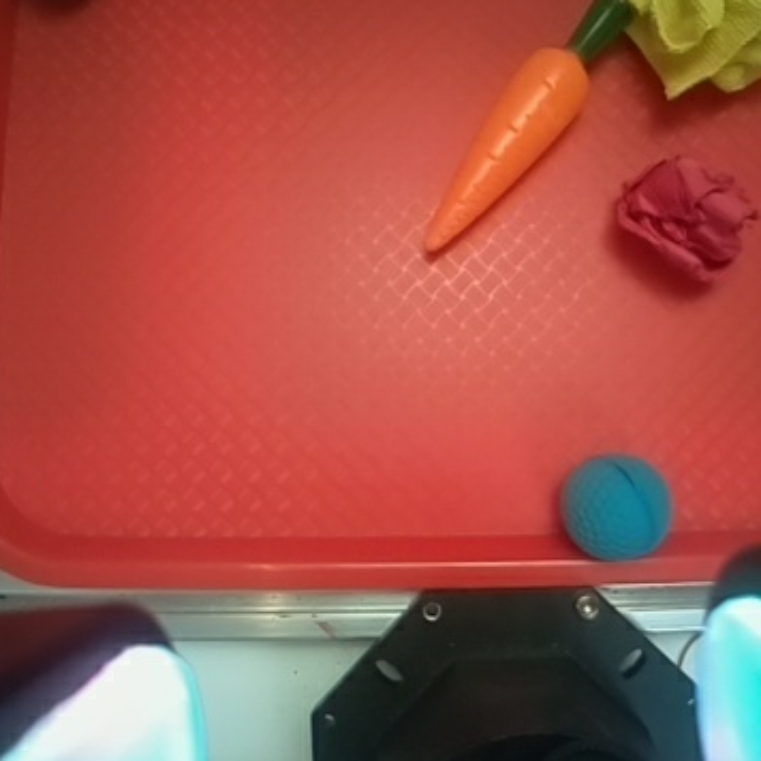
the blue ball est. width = 0.040 m
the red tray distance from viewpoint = 0.285 m
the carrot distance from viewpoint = 0.278 m
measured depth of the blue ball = 0.259 m
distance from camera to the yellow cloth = 0.261 m
